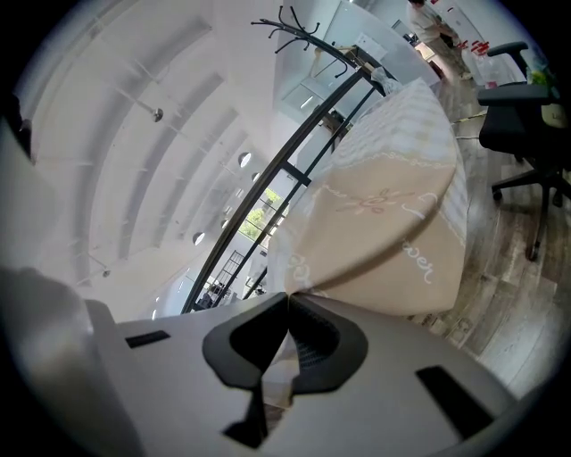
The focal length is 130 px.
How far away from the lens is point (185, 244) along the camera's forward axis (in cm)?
457.8

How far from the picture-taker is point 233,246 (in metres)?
6.89

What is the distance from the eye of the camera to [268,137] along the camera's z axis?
4.25 meters

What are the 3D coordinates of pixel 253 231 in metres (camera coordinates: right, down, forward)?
(-1.845, 0.170, 7.032)

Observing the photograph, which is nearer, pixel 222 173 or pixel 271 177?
pixel 271 177

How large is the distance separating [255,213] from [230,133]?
4.02 metres

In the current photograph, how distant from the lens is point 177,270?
160.63 inches

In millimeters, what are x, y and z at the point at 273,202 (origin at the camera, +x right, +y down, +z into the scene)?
(-800, -1403, 7065)

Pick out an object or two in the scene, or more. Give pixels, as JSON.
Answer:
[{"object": "tablecloth", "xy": [384, 214]}]

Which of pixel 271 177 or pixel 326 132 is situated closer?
pixel 271 177

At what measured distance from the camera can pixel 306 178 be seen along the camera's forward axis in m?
0.87

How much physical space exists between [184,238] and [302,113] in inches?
232.32

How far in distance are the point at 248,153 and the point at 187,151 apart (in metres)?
1.75

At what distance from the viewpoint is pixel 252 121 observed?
12.004 feet

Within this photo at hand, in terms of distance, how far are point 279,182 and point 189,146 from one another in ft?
14.55

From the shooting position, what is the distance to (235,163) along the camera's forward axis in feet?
17.18

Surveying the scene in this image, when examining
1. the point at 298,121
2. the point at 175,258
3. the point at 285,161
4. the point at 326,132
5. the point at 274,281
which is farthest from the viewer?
the point at 175,258

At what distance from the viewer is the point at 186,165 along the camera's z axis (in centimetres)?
313.6
